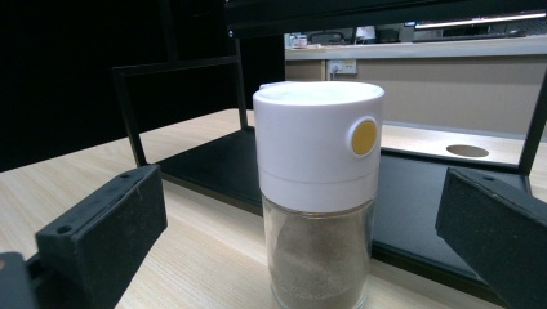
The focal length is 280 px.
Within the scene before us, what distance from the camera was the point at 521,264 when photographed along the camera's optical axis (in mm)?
65

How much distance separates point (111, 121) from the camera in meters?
1.251

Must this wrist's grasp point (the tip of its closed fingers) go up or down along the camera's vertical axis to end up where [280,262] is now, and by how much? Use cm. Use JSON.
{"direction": "down", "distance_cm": 5.3}

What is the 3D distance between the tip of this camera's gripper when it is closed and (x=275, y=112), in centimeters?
2.6

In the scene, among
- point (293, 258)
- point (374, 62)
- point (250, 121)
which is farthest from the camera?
point (374, 62)

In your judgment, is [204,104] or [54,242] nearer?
[54,242]

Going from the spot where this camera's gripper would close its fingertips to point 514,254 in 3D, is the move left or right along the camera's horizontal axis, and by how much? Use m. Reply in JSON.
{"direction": "right", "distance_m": 0.048}

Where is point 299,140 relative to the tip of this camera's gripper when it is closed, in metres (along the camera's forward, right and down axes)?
(0.006, 0.003, -0.012)

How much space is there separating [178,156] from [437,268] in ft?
1.137

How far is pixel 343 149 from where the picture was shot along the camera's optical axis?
0.119m

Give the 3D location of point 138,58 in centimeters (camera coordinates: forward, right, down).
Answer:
(128.7, -61.9, -44.4)

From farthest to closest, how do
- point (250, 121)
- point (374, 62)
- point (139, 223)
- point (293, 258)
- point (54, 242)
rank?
point (374, 62) > point (250, 121) > point (293, 258) > point (139, 223) > point (54, 242)

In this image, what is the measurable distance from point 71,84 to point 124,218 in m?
1.331

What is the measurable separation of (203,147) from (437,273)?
0.351 metres

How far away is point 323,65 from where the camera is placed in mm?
1777

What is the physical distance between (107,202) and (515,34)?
1.812m

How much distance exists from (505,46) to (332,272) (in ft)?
5.030

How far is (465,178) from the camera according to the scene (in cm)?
8.0

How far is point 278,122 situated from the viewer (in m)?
0.119

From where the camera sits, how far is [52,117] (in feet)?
3.577

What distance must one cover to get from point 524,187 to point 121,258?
356 mm

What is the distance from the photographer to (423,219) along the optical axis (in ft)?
0.800

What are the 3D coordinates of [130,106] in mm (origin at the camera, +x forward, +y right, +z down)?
(338, -172, -59)

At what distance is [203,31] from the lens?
1550 millimetres

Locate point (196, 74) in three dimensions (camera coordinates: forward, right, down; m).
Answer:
(1.442, -0.392, -0.415)

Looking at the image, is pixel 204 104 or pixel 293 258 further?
pixel 204 104

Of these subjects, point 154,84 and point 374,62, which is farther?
point 374,62
